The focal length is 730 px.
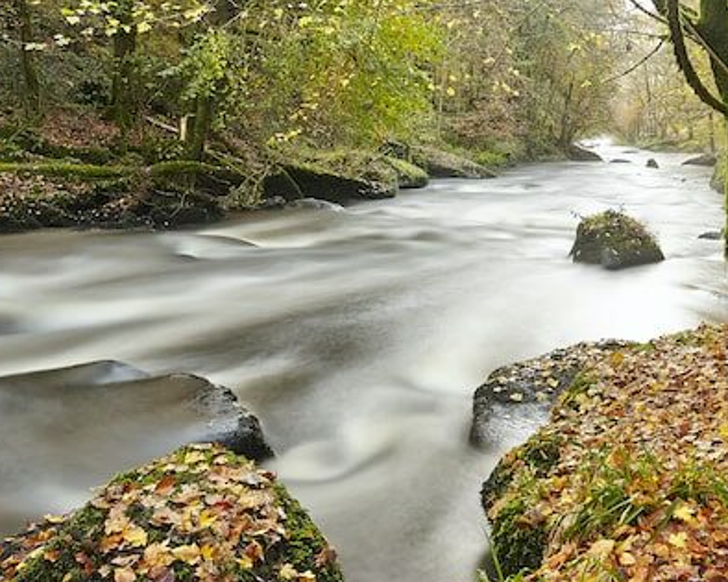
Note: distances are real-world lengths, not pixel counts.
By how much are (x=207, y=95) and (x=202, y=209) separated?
2.27m

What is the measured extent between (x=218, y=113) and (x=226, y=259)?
4.84 meters

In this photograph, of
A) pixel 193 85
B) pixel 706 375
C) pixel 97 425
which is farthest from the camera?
pixel 193 85

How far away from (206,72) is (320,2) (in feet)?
23.0

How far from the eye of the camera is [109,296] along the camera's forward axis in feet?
35.7

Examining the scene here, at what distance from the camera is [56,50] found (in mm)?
17736

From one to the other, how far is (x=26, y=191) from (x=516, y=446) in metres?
11.5

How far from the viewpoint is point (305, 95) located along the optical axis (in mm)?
14133

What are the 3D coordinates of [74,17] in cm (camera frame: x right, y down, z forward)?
(-234, -230, 657)

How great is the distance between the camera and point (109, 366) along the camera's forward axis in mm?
7668

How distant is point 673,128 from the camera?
42021mm

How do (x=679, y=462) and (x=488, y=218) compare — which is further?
(x=488, y=218)

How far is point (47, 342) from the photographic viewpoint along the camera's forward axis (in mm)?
9236

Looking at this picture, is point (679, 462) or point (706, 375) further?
point (706, 375)

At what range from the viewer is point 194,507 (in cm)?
402

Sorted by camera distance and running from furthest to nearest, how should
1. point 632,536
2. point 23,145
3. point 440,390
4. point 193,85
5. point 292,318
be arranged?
point 23,145
point 193,85
point 292,318
point 440,390
point 632,536

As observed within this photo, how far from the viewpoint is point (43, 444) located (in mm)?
6439

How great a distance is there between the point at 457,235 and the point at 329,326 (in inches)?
243

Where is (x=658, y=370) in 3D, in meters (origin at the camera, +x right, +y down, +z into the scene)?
(2.21, 0.60, 5.15)

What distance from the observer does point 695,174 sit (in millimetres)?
28758

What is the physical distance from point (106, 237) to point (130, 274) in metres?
2.11

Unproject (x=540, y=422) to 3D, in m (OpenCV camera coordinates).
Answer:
(1.44, 1.06, 5.74)

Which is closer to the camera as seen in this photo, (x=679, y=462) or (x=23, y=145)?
(x=679, y=462)
